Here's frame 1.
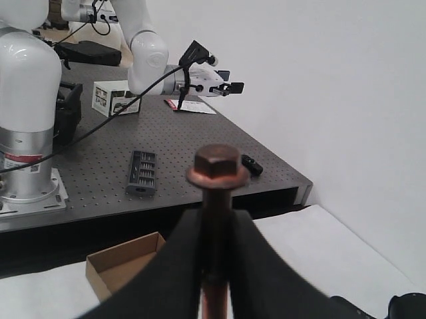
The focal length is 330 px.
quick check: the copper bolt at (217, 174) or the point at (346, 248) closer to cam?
The copper bolt at (217, 174) sits closer.
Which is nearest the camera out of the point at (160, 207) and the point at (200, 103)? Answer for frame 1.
The closer one is the point at (160, 207).
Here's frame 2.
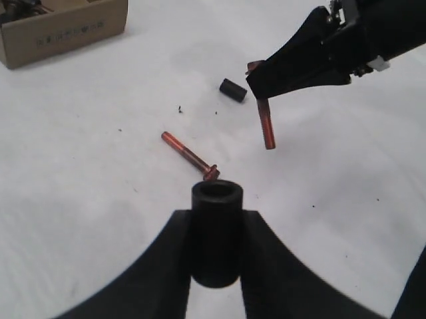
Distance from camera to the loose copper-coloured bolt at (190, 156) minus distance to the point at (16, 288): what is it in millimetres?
Roughly 108 millimeters farther from the camera.
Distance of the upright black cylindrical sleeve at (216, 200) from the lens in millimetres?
Around 101 millimeters.
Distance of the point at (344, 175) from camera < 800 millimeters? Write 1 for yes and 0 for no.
1
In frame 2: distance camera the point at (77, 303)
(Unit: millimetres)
Around 233 millimeters.
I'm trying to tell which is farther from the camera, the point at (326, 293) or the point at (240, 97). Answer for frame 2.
The more distant is the point at (240, 97).
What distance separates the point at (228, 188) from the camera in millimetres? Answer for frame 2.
114 millimeters.
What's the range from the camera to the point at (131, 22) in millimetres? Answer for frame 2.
I'd say 444 millimeters.
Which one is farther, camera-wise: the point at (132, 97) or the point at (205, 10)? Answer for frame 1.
The point at (205, 10) is more distant.
